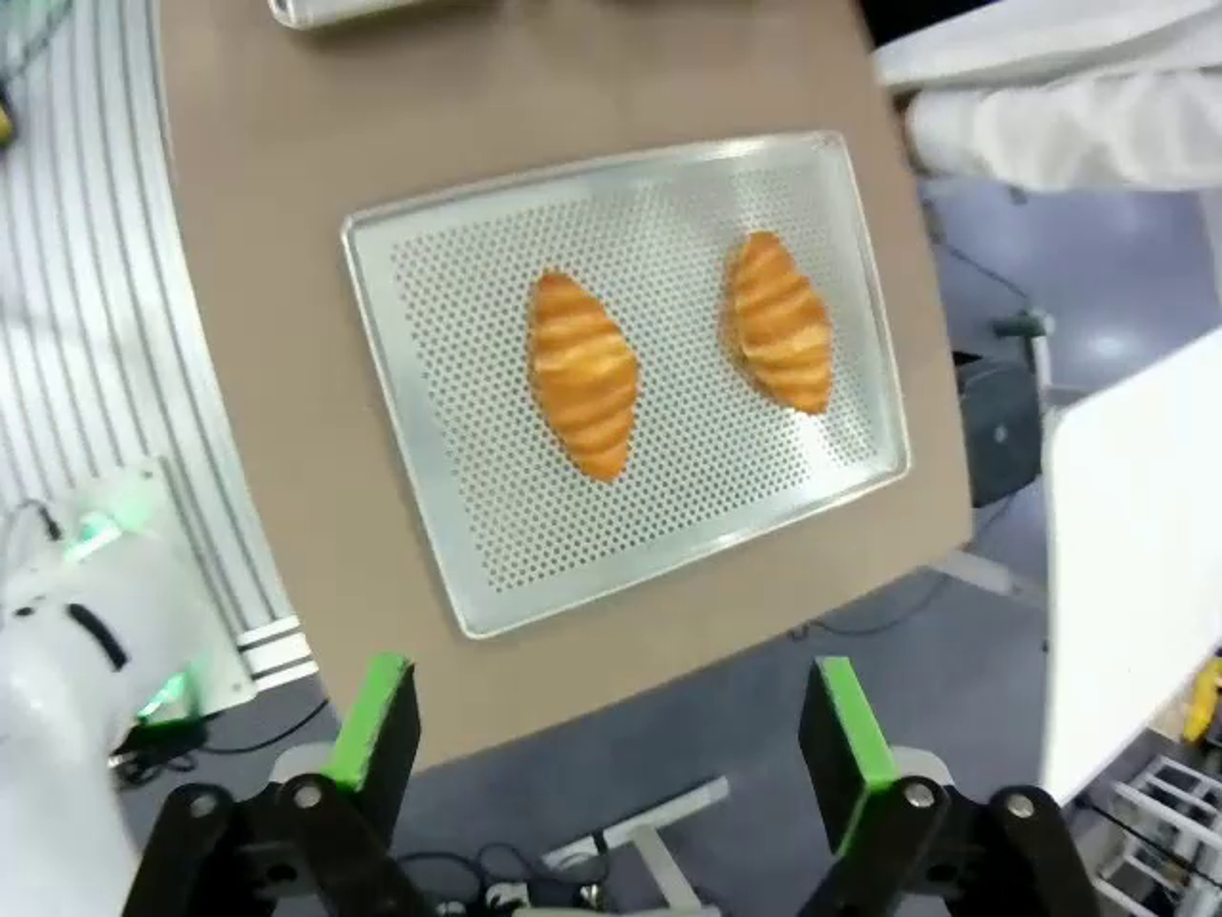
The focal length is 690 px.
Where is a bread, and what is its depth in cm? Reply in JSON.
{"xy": [583, 362], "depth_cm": 44.3}
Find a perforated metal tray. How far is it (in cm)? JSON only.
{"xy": [531, 539], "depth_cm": 49.5}
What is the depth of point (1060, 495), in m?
0.671
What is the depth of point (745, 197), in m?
0.512
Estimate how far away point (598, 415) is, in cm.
45.6
